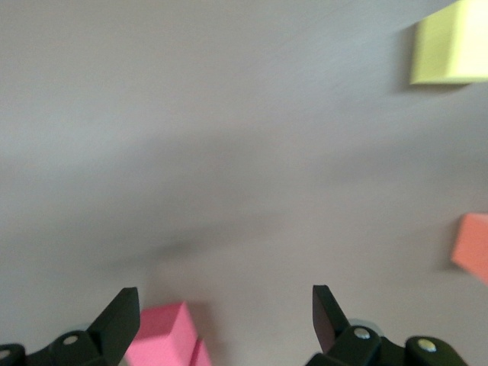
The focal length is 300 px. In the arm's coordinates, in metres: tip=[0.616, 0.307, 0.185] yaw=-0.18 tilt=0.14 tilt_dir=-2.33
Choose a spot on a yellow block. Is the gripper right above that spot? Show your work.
Yellow block: pixel (451, 38)
Spot straight below the gripper: (247, 197)
Gap right in the picture ≈ 0.184 m
Gap up in the picture ≈ 0.158 m
Picture right, in the arm's axes = (cos(yaw), sin(yaw)) = (cos(-0.18), sin(-0.18)) = (0.984, -0.179)
Picture up, in the arm's axes = (-sin(yaw), cos(yaw)) = (0.179, 0.984)
Move = gap right × picture right + gap up × picture up = 0.184 × (0.984, -0.179) + 0.158 × (0.179, 0.984) = (0.209, 0.123) m
Goal = tip + move = (0.616, 0.307) + (0.209, 0.123) = (0.825, 0.430) m
Distance to move = √(0.209² + 0.123²) = 0.243 m
Lined up (within 0.02 m)? 0.243 ≥ 0.02, so no
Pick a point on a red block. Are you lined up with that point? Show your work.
Red block: pixel (165, 341)
Spot straight below the gripper: (247, 197)
Gap right in the picture ≈ -0.090 m
Gap up in the picture ≈ -0.153 m
Picture right, in the arm's axes = (cos(yaw), sin(yaw)) = (cos(-0.18), sin(-0.18)) = (0.984, -0.179)
Picture up, in the arm's axes = (-sin(yaw), cos(yaw)) = (0.179, 0.984)
Move = gap right × picture right + gap up × picture up = -0.090 × (0.984, -0.179) + (-0.153) × (0.179, 0.984) = (-0.116, -0.134) m
Goal = tip + move = (0.616, 0.307) + (-0.116, -0.134) = (0.500, 0.173) m
Distance to move = √((-0.116)² + (-0.134)²) = 0.177 m
Lined up (within 0.02 m)? 0.177 ≥ 0.02, so no
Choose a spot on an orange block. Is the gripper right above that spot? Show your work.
Orange block: pixel (470, 255)
Spot straight below the gripper: (247, 197)
Gap right in the picture ≈ 0.252 m
Gap up in the picture ≈ -0.061 m
Picture right, in the arm's axes = (cos(yaw), sin(yaw)) = (cos(-0.18), sin(-0.18)) = (0.984, -0.179)
Picture up, in the arm's axes = (-sin(yaw), cos(yaw)) = (0.179, 0.984)
Move = gap right × picture right + gap up × picture up = 0.252 × (0.984, -0.179) + (-0.061) × (0.179, 0.984) = (0.237, -0.105) m
Goal = tip + move = (0.616, 0.307) + (0.237, -0.105) = (0.853, 0.202) m
Distance to move = √(0.237² + (-0.105)²) = 0.259 m
Lined up (within 0.02 m)? 0.259 ≥ 0.02, so no
